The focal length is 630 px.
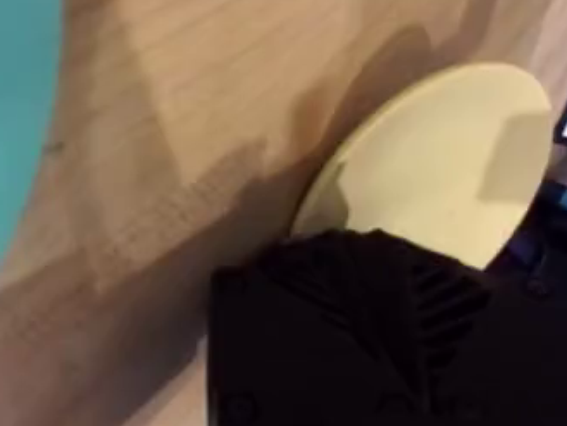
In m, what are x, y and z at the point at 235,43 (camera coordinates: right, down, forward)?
(-0.010, -0.034, 0.125)

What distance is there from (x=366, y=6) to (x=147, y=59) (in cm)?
8.9

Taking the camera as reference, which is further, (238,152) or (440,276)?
(440,276)

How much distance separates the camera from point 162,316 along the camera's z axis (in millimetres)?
149

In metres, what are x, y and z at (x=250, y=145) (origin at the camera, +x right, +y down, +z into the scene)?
(-0.008, -0.016, 0.150)

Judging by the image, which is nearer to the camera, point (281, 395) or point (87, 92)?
point (87, 92)

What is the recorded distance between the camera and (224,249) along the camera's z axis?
162 millimetres

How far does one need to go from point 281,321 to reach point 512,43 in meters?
0.293

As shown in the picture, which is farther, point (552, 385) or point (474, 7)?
point (474, 7)

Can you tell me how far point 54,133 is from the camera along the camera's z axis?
3.59 inches

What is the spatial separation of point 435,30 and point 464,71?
0.055 metres

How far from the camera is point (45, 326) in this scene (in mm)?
110

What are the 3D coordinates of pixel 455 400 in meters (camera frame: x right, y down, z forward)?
(0.035, 0.039, 0.138)

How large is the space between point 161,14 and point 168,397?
0.111 meters

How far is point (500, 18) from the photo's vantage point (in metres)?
0.326

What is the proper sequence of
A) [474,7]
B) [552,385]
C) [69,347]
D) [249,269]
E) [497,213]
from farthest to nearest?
[474,7] > [497,213] > [249,269] > [552,385] > [69,347]

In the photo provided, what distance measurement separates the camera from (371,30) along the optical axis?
185 mm

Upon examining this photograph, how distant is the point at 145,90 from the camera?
10.6 centimetres

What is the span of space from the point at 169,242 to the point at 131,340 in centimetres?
2.5

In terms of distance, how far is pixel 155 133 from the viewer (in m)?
0.115

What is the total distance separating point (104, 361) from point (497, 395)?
83 millimetres

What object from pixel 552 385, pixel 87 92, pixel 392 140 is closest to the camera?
pixel 87 92

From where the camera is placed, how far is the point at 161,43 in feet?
0.343
